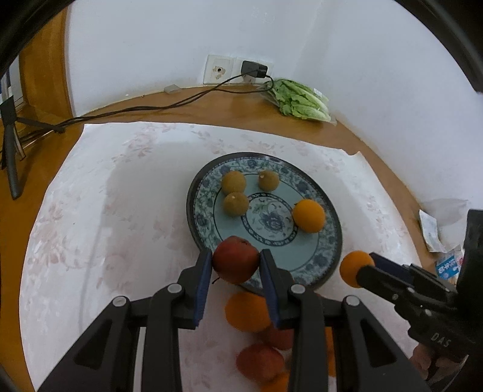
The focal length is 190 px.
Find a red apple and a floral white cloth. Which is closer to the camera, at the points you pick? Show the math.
Red apple: at (235, 260), depth ≈ 10.7 cm
Floral white cloth: at (109, 233), depth ≈ 14.2 cm
Compare the depths: 10.7 < 14.2
Answer: red apple
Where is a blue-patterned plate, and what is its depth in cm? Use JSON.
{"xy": [311, 257], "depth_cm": 17.5}
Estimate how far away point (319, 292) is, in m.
0.160
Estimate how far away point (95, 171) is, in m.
0.176
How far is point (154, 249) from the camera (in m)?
0.148
